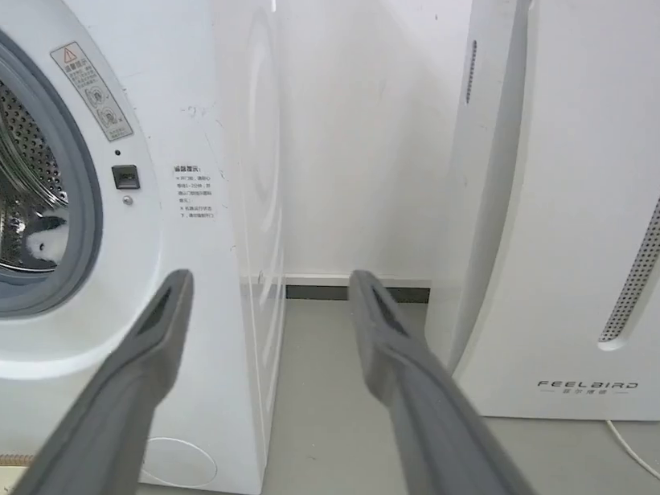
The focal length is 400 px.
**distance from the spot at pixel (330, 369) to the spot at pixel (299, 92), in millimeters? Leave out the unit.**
555

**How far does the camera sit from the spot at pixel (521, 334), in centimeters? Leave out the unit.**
60.2

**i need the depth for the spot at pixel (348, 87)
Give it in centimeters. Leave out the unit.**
78.1

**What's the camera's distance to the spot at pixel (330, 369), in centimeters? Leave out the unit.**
80.9

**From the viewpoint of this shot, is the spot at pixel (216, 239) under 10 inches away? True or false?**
False.

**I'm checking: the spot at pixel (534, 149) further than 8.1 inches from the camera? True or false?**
True.

